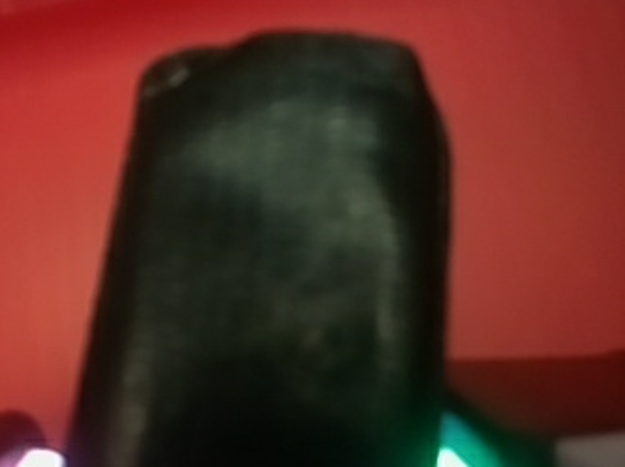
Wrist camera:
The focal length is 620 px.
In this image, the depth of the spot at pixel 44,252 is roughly 12 cm.
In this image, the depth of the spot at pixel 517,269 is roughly 13 cm.
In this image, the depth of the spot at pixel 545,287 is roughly 13 cm.
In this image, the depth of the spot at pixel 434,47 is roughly 13 cm.
